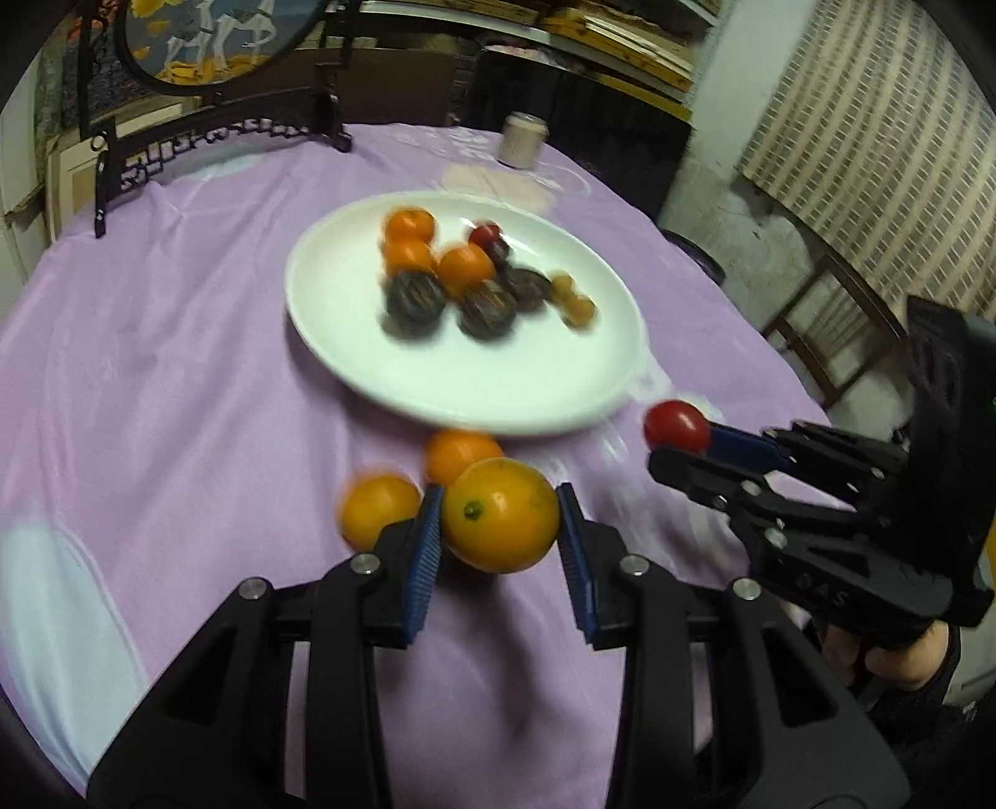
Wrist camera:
Q: the dark purple fruit located at [485, 307], width
A: approximately 4 centimetres
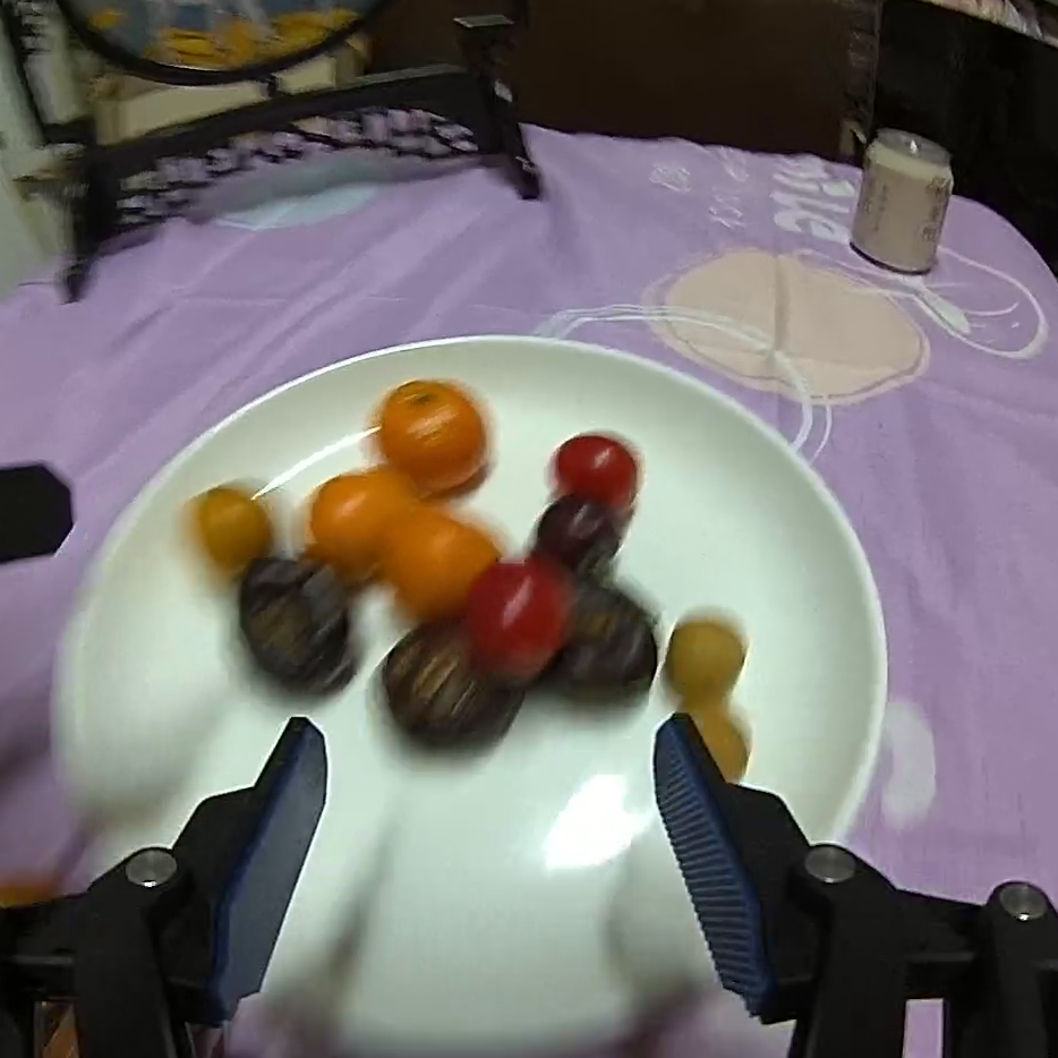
Q: the red tomato located at [519, 604], width
A: approximately 3 centimetres
